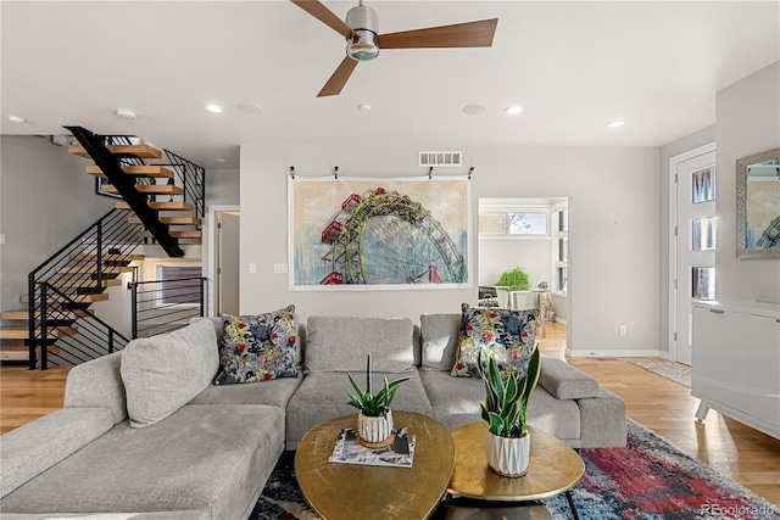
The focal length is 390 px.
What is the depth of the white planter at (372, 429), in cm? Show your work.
Edge pixels: (386, 411), (386, 446)
Real size ≈ 14.0 cm
Apparent size = 446 − 411 = 35 px
Depth = focal length × real size ÷ apparent size = 390 × 14.0 ÷ 35 = 156.0 cm
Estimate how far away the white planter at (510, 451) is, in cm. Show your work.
Edge pixels: (507, 437), (507, 477)
Real size ≈ 14.1 cm
Apparent size = 477 − 437 = 40 px
Depth = focal length × real size ÷ apparent size = 390 × 14.1 ÷ 40 = 137.5 cm
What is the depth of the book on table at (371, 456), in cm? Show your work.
Edge pixels: (334, 444), (414, 449)
Real size ≈ 30.4 cm
Apparent size = √((414 − 334)² + (449 − 444)²) = 80 px
Depth = focal length × real size ÷ apparent size = 390 × 30.4 ÷ 80 = 148.2 cm
